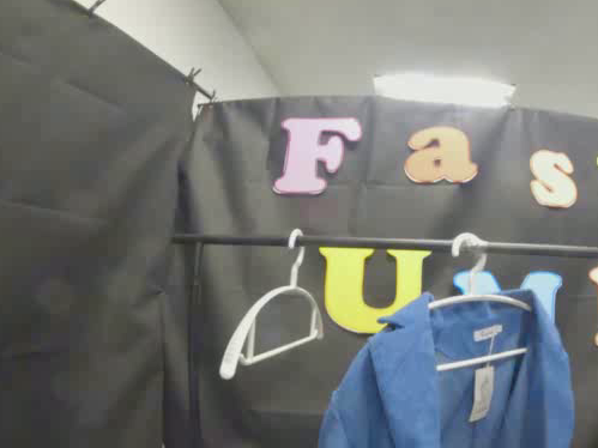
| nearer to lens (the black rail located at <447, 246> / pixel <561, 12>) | black rail located at <447, 246> |
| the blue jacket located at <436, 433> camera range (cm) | 31 |
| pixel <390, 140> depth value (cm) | 124 |
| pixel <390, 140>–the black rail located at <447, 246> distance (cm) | 83 |
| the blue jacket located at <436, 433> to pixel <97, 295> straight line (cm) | 93 |
